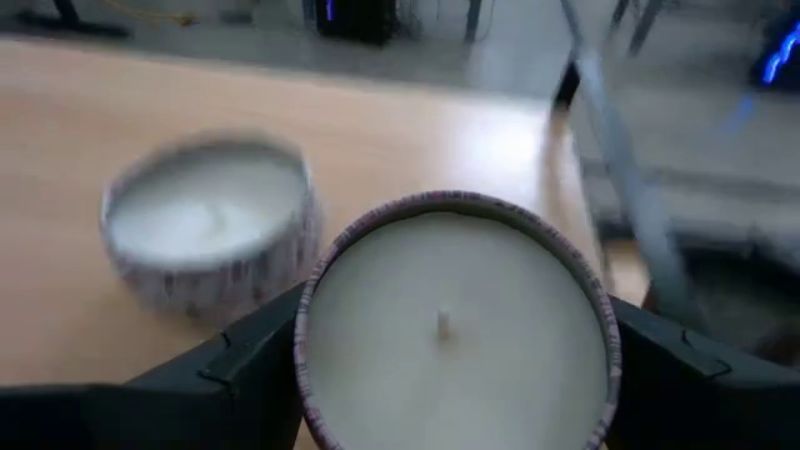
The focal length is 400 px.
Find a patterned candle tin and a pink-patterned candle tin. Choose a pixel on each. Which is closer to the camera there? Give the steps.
Patterned candle tin: pixel (213, 291), depth ≈ 11.6 cm
Pink-patterned candle tin: pixel (459, 354), depth ≈ 7.5 cm
Compare the depths: 7.5 < 11.6
Closer: pink-patterned candle tin
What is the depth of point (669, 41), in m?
2.56
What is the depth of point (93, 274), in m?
0.14
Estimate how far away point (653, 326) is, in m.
0.08
